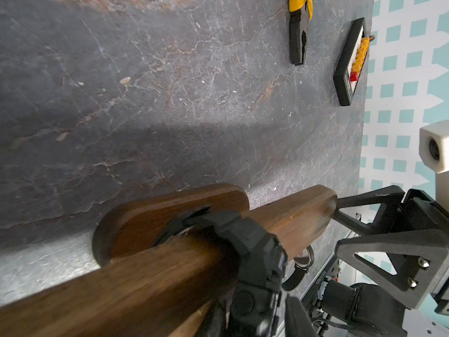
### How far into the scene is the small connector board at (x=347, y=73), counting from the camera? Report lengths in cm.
That's 38.5 cm.

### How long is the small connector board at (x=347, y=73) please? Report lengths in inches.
I'd guess 5.9 in.

